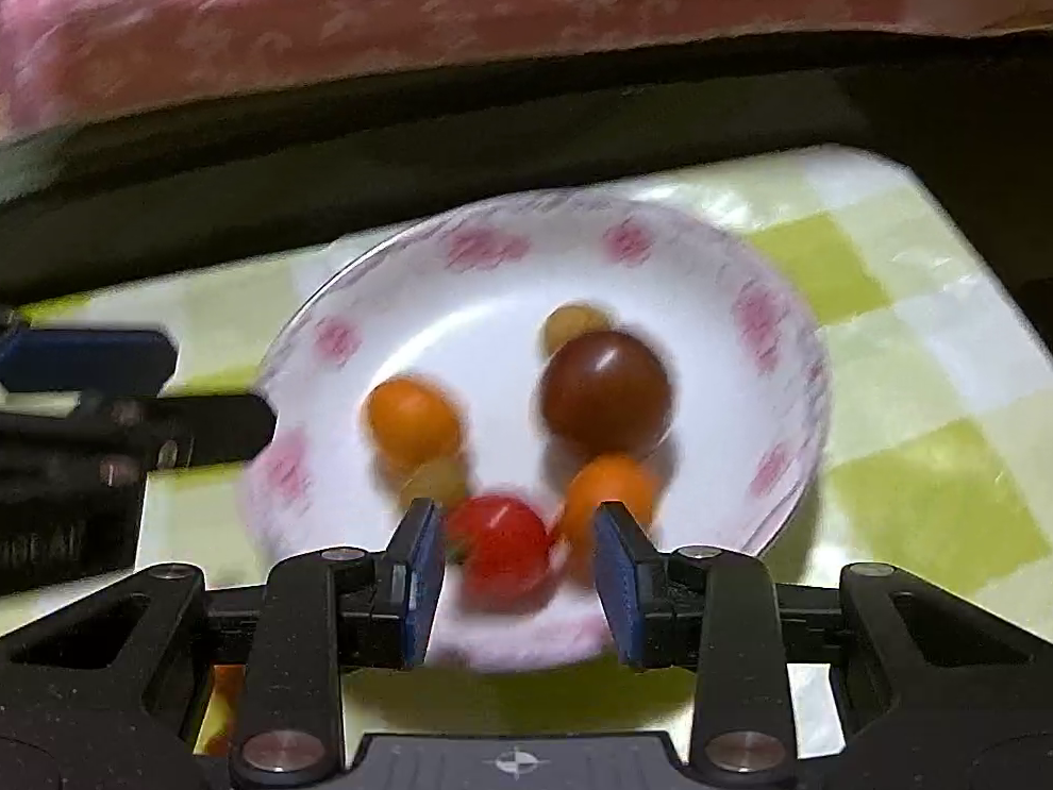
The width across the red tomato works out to twenty-three millimetres.
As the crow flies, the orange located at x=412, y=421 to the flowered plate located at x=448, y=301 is seventy-two millimetres.
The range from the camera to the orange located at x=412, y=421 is two hundred thirty-seven millimetres.
